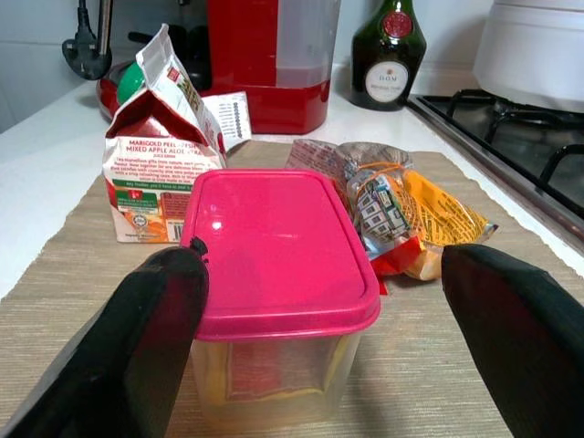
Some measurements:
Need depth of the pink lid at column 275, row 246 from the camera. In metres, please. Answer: Approx. 0.132 metres.
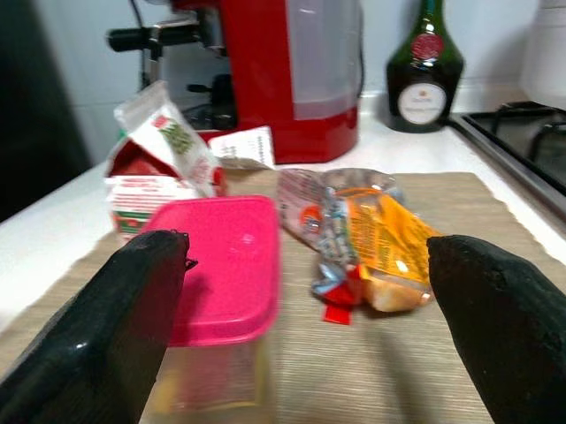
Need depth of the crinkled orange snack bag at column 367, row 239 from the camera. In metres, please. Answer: Approx. 0.180 metres.
